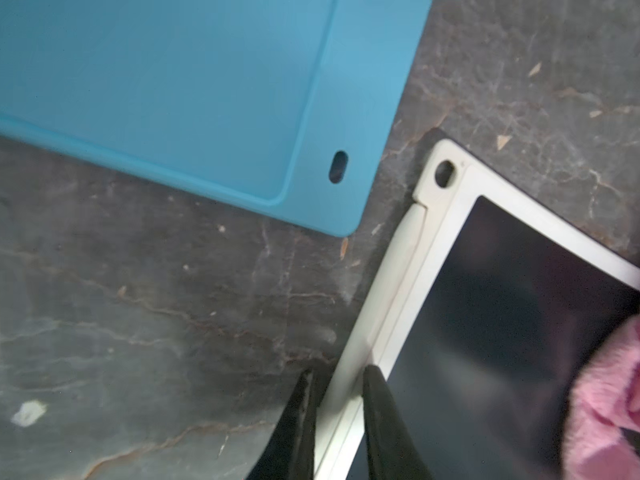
Query: In photo terms, if a rope tied to the tablet located at (499, 295) is pulled rightwards, does the tablet located at (499, 295) move away from the centre or toward the centre?
Result: away from the centre
Query: Should someone who says the tablet located at (499, 295) appears left of the gripper in the wrist camera view be corrected?
Result: yes
